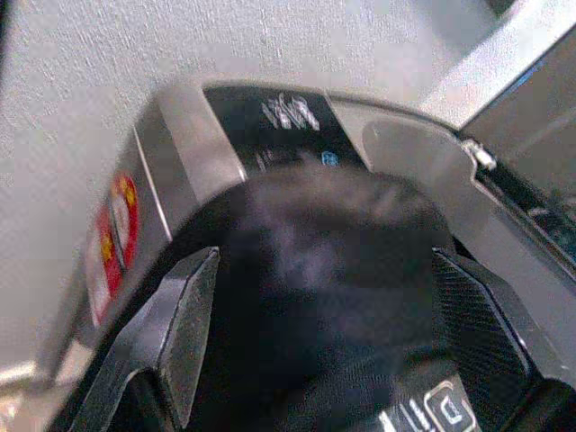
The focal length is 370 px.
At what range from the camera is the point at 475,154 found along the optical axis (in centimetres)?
42.8

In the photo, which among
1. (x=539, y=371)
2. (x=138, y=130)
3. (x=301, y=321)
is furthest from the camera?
(x=138, y=130)

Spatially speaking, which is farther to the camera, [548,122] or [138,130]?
[548,122]

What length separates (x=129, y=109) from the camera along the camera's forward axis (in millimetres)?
369

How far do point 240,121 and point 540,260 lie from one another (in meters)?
0.34

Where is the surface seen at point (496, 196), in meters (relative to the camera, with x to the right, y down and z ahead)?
(0.238, -0.016, 0.409)

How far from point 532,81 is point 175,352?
0.50 m

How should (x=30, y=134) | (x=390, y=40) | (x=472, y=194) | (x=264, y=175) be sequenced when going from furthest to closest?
(x=390, y=40), (x=472, y=194), (x=30, y=134), (x=264, y=175)

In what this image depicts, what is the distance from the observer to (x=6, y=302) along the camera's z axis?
1.457ft

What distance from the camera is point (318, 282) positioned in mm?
142

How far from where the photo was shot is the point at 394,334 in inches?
5.32

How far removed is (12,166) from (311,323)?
359 mm

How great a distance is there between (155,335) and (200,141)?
150 millimetres

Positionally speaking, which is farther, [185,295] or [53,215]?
[53,215]

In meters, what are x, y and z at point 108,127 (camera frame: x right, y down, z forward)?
(-0.183, -0.086, 0.369)

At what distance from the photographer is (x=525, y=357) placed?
0.07m

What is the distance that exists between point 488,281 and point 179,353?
0.07 meters

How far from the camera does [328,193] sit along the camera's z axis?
6.67 inches

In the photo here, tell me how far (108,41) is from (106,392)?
1.118 feet

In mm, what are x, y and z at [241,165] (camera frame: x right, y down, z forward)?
(-24, -24, 191)

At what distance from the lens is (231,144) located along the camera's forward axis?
0.653 feet

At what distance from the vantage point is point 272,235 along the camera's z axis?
0.15 m
